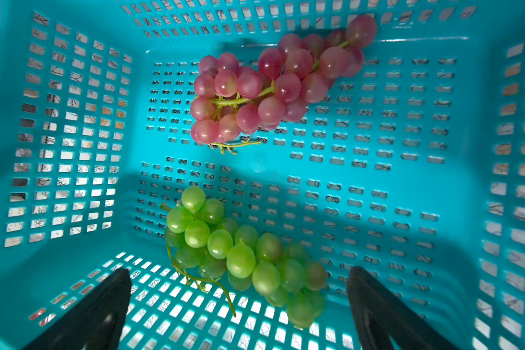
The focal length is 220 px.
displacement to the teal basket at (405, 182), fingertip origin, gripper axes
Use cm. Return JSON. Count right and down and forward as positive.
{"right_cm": 11.9, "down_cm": 0.0, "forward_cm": 7.1}
